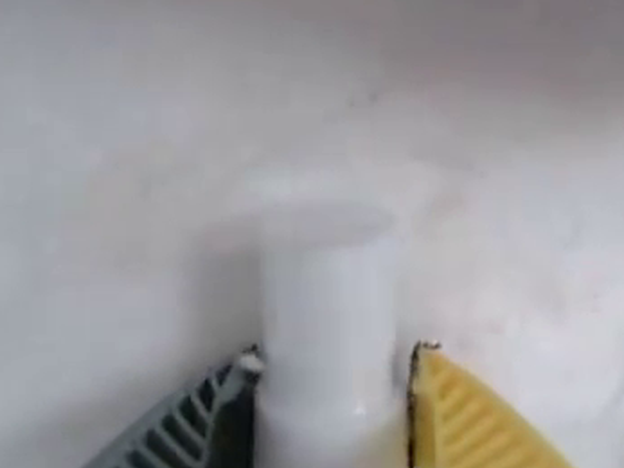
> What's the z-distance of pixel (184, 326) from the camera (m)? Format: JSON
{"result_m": 0.136}
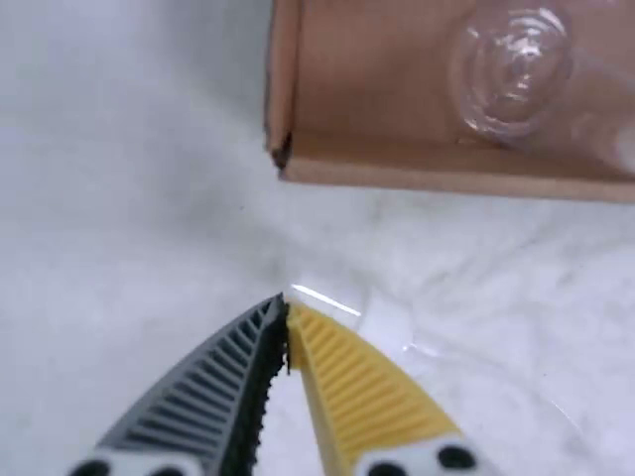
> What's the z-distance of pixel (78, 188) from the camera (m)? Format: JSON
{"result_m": 0.144}
